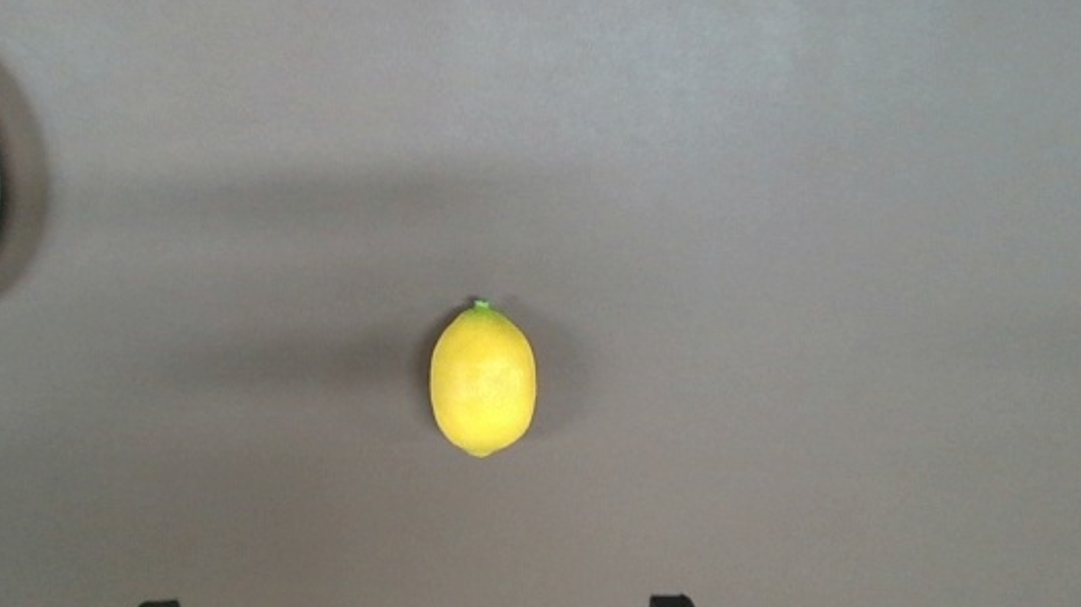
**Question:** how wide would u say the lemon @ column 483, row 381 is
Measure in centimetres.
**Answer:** 7.4

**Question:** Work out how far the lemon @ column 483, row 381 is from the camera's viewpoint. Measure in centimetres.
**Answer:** 44.2

